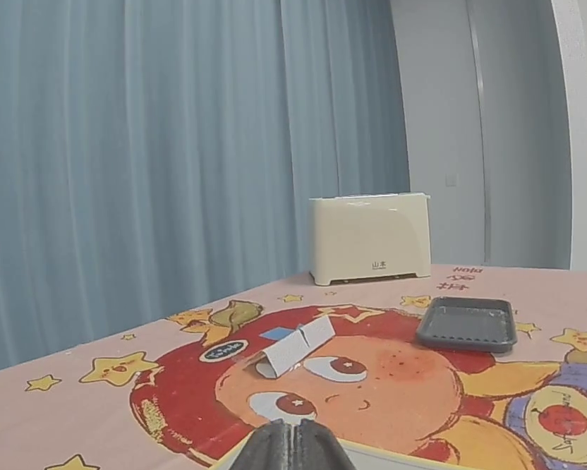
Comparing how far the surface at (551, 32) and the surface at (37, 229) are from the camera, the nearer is the surface at (37, 229).
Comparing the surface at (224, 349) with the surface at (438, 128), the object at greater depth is the surface at (438, 128).
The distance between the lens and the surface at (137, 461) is 0.21 m.
